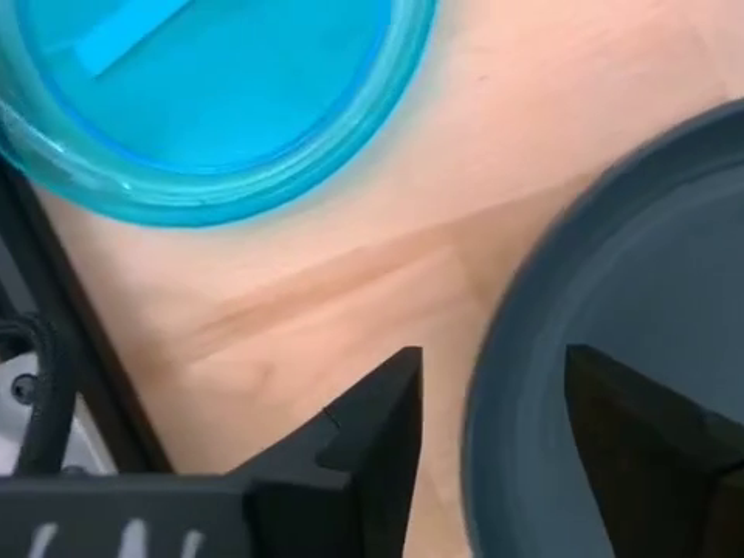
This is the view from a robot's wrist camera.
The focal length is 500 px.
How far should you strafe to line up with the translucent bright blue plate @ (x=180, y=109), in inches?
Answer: 4 left
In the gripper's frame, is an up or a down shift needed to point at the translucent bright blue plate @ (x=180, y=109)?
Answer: up
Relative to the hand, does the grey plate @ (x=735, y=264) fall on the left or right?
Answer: right
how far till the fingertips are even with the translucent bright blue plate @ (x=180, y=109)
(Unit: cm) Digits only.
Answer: 8
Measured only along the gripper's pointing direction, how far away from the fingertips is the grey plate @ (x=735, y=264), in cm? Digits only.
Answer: 5
